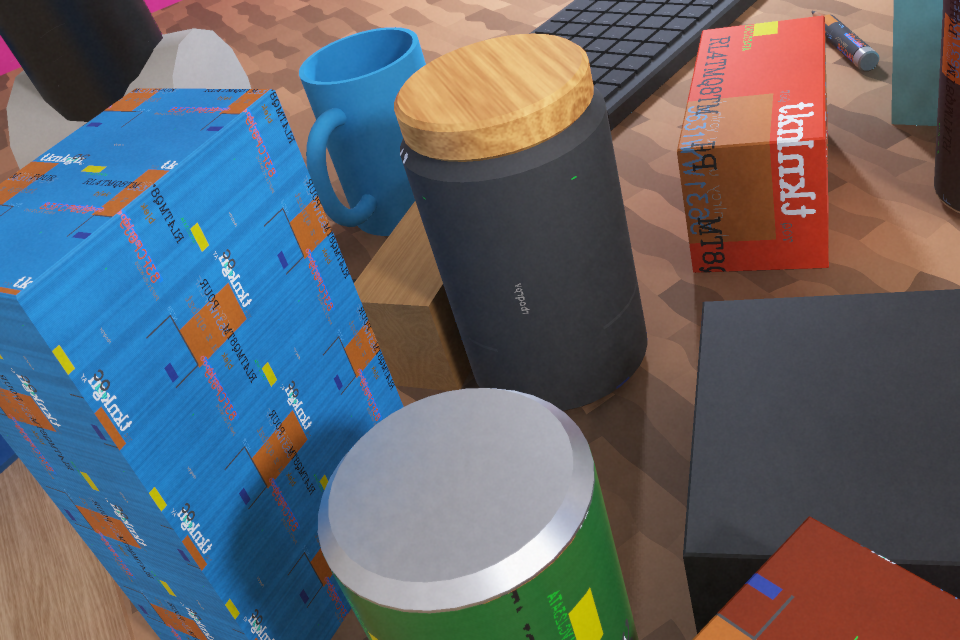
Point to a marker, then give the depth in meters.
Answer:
(849, 43), 0.569 meters

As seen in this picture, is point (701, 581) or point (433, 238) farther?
point (433, 238)

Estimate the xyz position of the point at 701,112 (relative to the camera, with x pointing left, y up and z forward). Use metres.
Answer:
(-0.100, 0.094, 0.433)

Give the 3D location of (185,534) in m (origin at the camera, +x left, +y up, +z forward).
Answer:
(0.085, -0.062, 0.275)

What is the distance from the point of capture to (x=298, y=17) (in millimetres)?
897

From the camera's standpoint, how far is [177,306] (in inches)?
10.30

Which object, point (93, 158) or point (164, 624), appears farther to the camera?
point (164, 624)

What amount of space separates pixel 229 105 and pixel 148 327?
0.072 m

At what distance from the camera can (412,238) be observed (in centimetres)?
44.4

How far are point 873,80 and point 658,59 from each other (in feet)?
0.427

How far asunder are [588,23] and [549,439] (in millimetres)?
517

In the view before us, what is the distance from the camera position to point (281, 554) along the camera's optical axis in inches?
12.28

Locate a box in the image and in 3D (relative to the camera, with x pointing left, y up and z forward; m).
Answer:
[757,148], at (-0.117, 0.072, 0.403)

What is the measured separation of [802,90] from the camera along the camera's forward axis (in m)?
0.426

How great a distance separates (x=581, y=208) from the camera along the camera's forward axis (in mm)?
344

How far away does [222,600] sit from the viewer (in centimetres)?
29.1

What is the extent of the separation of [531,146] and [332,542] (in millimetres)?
165

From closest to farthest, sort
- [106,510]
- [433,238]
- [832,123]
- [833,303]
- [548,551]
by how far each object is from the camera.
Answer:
[548,551]
[106,510]
[833,303]
[433,238]
[832,123]

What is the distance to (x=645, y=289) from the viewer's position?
0.453 metres
